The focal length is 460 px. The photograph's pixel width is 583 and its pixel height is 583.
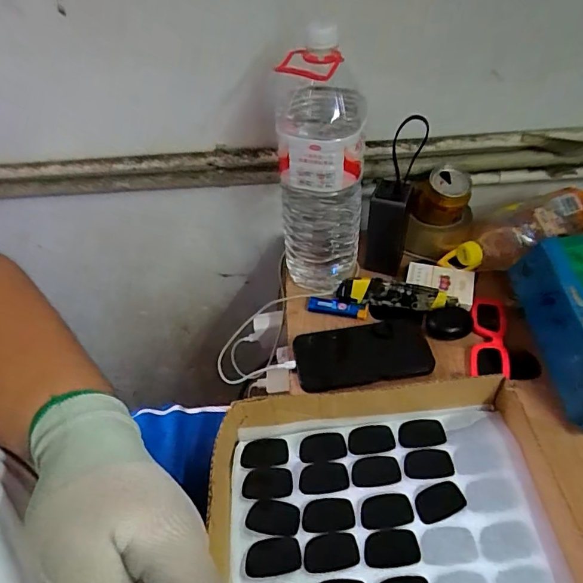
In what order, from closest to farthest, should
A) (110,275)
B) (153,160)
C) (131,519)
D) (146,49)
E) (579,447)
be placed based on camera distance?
(131,519)
(579,447)
(146,49)
(153,160)
(110,275)

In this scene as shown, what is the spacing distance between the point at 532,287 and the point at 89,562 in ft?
1.72

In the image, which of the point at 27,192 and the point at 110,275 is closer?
the point at 27,192

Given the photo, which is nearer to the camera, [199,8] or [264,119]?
[199,8]

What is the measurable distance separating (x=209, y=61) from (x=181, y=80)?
0.07m

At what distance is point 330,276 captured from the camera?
2.104ft

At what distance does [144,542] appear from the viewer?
200mm

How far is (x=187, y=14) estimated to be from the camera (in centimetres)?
50.2

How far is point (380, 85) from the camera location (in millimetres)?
557

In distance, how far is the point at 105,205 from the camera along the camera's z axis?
70.8cm

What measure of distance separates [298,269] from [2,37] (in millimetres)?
476

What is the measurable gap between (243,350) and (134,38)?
45.6 cm

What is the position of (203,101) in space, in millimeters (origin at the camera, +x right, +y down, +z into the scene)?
(-117, -253, 606)

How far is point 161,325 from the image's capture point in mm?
950

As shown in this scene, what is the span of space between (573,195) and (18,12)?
0.75m

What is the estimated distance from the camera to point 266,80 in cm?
51.2

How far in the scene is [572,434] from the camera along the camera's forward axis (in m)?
0.49

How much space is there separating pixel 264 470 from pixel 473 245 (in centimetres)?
38.8

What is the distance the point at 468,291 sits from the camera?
24.22 inches

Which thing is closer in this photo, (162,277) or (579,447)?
(579,447)

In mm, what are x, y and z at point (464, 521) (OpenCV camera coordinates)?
(162, 216, 427)

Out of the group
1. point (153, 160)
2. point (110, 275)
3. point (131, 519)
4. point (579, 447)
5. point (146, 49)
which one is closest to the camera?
point (131, 519)

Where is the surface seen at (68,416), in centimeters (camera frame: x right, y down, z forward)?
(-12.0, 6.7, 24.5)
